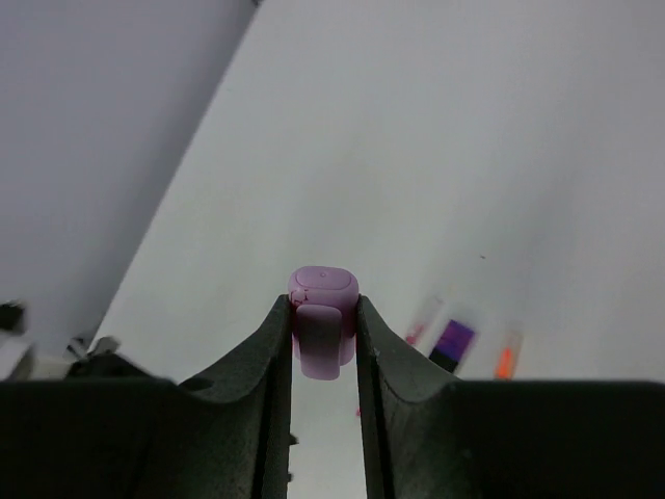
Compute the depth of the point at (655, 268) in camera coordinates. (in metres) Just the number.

0.329

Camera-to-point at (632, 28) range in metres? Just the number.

0.400

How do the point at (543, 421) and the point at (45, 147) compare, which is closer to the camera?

point at (543, 421)

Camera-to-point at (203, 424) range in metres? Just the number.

0.047

